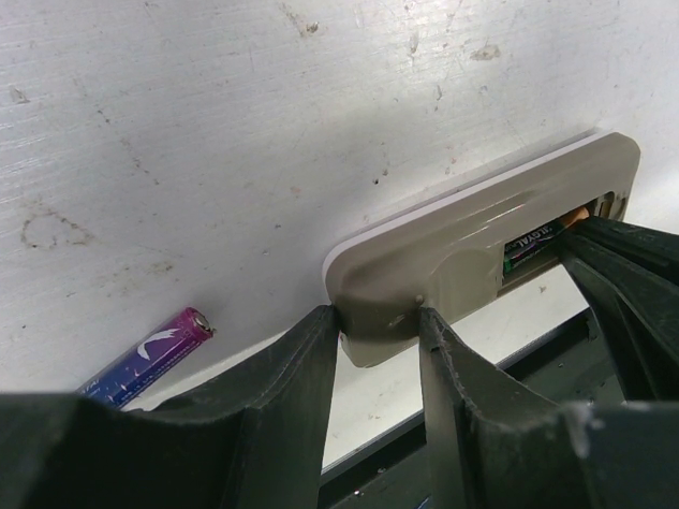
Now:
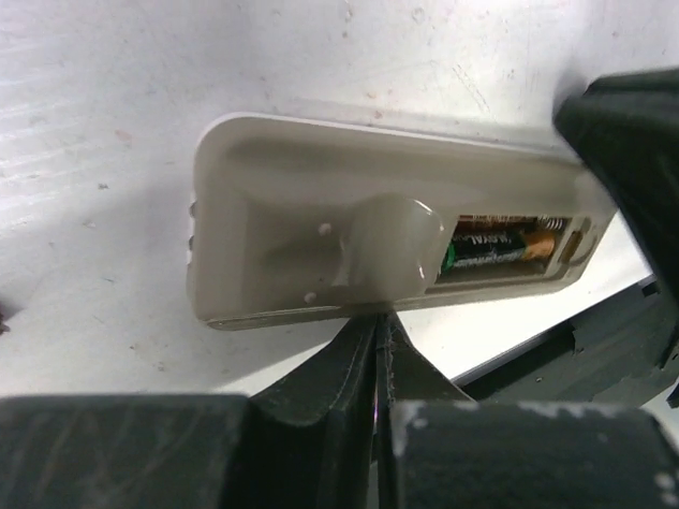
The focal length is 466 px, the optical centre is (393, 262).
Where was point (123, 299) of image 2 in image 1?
[278, 307]
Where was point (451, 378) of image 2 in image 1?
[497, 367]
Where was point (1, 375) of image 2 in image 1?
[195, 368]
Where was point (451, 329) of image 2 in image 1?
[495, 322]
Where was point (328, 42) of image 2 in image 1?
[425, 115]
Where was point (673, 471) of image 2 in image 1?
on the gripper
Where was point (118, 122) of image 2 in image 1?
[294, 181]
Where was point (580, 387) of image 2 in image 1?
[595, 371]
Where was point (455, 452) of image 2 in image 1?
on the gripper
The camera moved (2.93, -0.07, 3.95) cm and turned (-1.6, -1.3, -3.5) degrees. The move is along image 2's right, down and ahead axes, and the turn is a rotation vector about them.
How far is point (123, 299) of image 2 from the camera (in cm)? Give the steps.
Match in image 1: (278, 307)
Lens distortion: small
Without the rotation = (278, 307) rotated by (1.6, 1.3, 3.5) degrees = (287, 287)
Disparity in x = 287 - 123 = 164 px
Pixels from centre = 287 - 393 = -106 px
Depth = (focal length * move right - pixels from centre * move ahead) / disparity = (466 * 2.93 - (-106) * 3.95) / 164 = (1365.38 - (-418.7)) / 164 = 1784.08 / 164 = 10.9 cm
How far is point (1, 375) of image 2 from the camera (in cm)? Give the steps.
Match in image 1: (195, 368)
Lens distortion: small
Without the rotation = (195, 368) rotated by (1.6, 1.3, 3.5) degrees = (203, 342)
Disparity in x = 203 - 1 = 202 px
Pixels from centre = 203 - 393 = -190 px
Depth = (focal length * move right - pixels from centre * move ahead) / disparity = (466 * 2.93 - (-190) * 3.95) / 202 = (1365.38 - (-750.5)) / 202 = 2115.88 / 202 = 10.5 cm
